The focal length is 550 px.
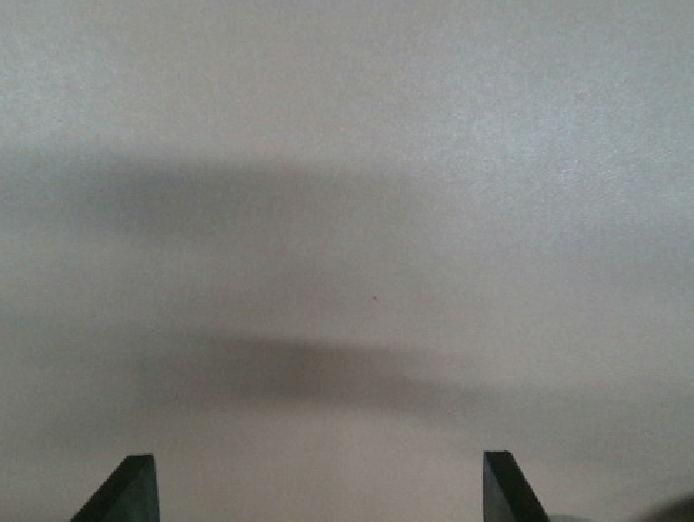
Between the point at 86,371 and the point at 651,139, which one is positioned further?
the point at 86,371

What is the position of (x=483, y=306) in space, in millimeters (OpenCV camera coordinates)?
(60, 20, 241)

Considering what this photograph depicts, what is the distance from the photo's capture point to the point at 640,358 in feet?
0.790

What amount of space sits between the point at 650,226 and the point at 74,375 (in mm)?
266

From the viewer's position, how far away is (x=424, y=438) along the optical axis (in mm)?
252

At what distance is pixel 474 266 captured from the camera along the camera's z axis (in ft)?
0.783

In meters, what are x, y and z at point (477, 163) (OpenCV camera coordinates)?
(0.055, -0.041, 0.232)

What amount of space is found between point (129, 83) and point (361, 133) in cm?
10.1

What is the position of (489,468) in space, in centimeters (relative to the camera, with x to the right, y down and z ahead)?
(3.5, 5.2, 13.7)

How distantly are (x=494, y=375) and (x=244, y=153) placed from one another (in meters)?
0.146

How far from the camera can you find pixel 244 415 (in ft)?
0.838

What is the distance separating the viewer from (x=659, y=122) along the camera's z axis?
0.225m

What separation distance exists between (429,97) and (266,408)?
0.155m

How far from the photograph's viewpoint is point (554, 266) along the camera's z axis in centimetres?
23.7

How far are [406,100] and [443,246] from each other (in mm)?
63

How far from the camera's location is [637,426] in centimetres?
24.6

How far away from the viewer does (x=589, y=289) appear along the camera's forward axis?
237 millimetres

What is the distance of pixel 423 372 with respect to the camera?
0.247 metres

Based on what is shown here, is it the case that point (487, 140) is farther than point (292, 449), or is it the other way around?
point (292, 449)
